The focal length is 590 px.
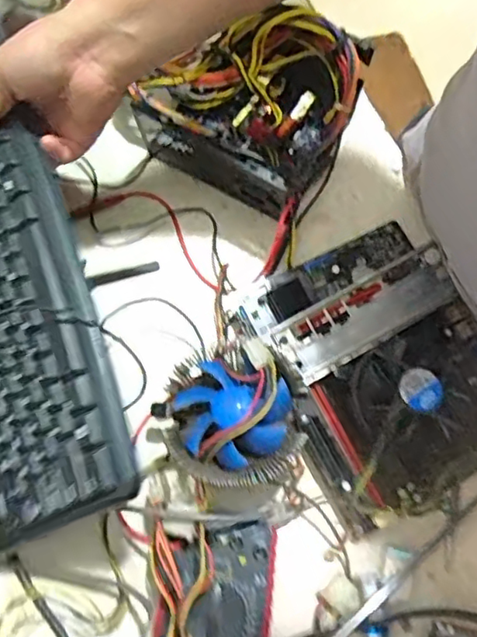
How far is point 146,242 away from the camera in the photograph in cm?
52.5

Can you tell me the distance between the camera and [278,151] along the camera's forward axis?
54.9 cm

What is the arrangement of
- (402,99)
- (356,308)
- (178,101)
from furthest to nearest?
(402,99) > (178,101) > (356,308)

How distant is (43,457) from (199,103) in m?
0.345

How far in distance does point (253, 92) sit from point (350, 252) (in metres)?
0.173

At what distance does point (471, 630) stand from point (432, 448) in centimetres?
12.3

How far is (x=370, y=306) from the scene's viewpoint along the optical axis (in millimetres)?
472

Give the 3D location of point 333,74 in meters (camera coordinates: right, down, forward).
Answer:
(0.081, -0.207, 0.502)

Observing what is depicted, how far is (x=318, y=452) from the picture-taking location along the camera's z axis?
45.5 centimetres

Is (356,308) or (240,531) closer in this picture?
(240,531)

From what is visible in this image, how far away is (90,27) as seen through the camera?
1.212 feet

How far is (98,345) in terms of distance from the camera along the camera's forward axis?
1.232 ft

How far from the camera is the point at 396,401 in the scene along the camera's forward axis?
17.12 inches

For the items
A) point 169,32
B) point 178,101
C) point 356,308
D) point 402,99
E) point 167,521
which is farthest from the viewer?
point 402,99

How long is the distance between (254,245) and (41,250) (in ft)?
0.659

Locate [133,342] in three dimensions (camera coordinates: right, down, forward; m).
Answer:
(-0.087, 0.020, 0.490)

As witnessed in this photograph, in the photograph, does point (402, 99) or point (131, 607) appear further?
point (402, 99)

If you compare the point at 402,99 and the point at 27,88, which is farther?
the point at 402,99

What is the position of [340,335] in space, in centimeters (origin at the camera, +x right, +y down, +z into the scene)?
(8.0, 1.3, 46.5)

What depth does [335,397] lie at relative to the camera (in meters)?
0.453

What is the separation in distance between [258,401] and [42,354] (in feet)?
0.499

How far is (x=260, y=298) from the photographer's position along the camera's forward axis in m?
0.494

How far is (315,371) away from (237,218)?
16.8cm
